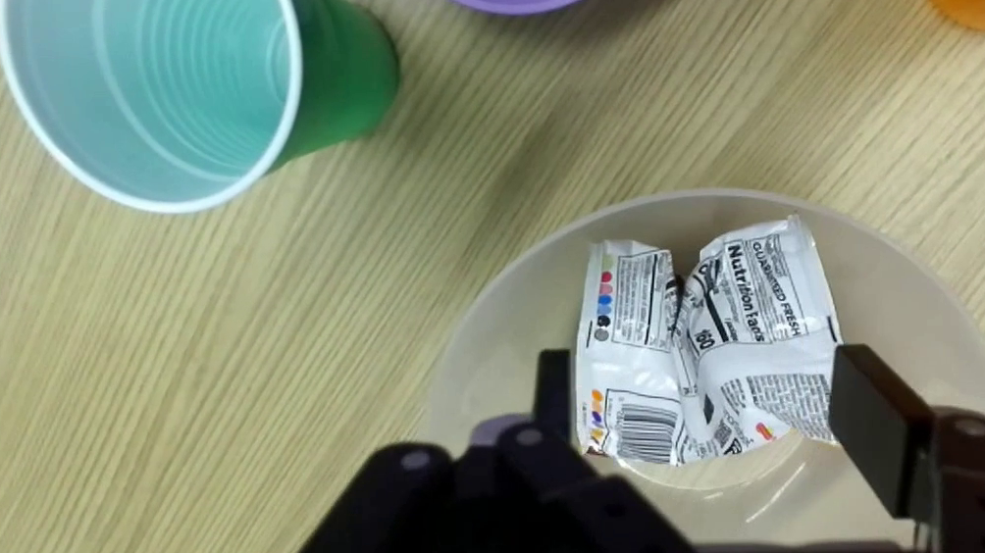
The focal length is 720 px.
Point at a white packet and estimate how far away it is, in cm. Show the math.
Pixel: (755, 326)
Edge pixels: (676, 342), (838, 332)
Size in pixels = sqrt((838 - 676)**2 + (342 - 332)**2) = 162 px
Physical size ~ 5.9 cm
Distance from the camera = focal length * physical size / size in pixels = 720 * 5.9 / 162 = 26.2 cm
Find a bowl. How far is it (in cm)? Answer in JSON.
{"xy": [782, 495], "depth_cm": 33.5}
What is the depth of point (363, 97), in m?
0.272
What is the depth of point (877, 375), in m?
0.147
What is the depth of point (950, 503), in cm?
9.3
